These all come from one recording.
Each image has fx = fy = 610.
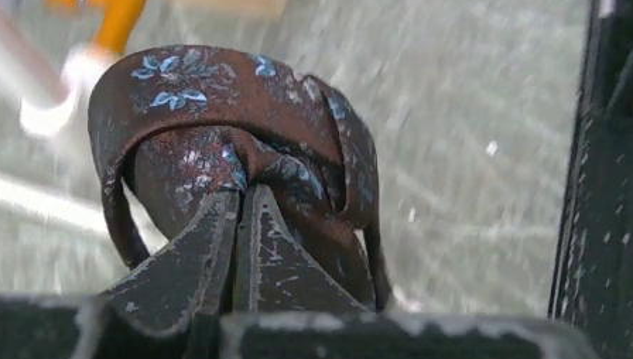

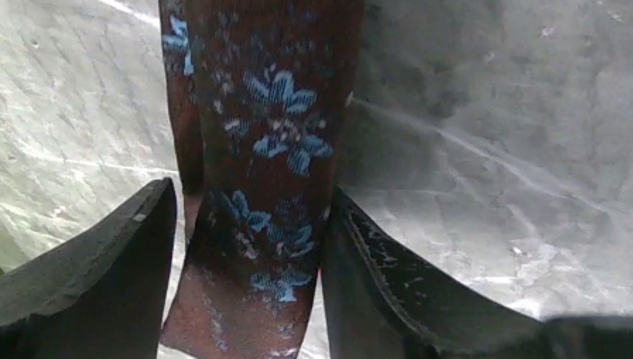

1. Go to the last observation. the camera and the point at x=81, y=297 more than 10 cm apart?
no
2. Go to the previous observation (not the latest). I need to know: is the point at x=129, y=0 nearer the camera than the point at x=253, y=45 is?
yes
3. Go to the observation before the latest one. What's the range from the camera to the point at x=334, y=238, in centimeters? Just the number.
15.8
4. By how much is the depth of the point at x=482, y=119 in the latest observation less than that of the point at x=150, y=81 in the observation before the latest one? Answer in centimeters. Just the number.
4.3
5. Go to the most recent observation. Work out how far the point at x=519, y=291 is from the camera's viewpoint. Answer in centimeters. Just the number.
16.0
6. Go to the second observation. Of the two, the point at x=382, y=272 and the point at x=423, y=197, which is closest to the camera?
point at x=382, y=272
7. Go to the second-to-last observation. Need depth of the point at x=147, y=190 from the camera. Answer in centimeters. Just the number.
15.7
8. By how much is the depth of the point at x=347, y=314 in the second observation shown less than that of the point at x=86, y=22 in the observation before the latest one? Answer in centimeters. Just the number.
65.4
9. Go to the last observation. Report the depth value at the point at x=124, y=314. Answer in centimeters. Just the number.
9.4
